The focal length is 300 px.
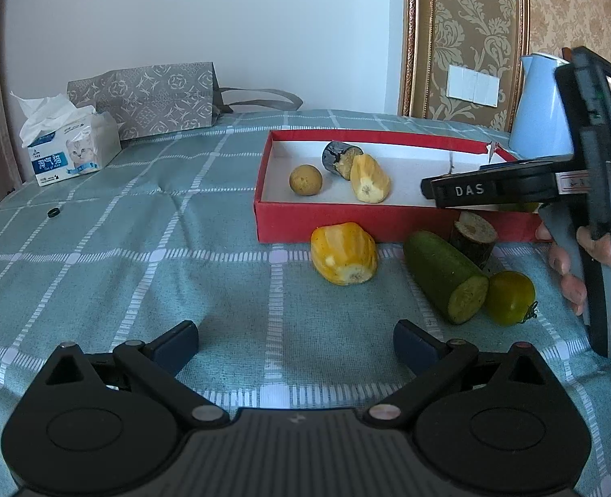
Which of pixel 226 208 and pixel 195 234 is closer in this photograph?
pixel 195 234

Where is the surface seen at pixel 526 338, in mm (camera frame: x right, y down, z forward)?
(140, 56, 147)

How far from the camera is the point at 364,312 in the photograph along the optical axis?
17.1cm

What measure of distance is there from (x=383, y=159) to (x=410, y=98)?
423 mm

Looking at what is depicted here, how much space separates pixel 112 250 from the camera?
20.9 cm

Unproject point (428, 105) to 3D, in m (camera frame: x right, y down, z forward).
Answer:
(0.316, -0.366, 0.667)

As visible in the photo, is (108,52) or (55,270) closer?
(55,270)

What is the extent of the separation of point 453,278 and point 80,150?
46.0 cm

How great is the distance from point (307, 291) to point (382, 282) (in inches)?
1.95

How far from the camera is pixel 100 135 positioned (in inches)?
13.42

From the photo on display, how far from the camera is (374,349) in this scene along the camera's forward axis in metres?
0.149

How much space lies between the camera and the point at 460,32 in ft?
1.794

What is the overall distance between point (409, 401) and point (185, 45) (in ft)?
2.809

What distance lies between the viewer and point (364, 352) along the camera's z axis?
14.8 cm

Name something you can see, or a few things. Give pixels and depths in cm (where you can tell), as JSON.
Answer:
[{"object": "blue kettle", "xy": [540, 112], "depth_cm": 41.1}, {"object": "dark stub", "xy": [338, 159], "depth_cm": 28.6}, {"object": "tissue box", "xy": [67, 148], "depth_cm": 31.3}, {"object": "red box", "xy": [289, 224], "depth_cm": 20.7}, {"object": "small black ring", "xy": [53, 213]}, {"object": "green gourd", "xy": [444, 275], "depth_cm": 15.7}]

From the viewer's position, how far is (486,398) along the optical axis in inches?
2.29

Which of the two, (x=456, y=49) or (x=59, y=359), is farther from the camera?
(x=456, y=49)

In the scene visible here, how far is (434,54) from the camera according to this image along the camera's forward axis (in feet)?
1.928
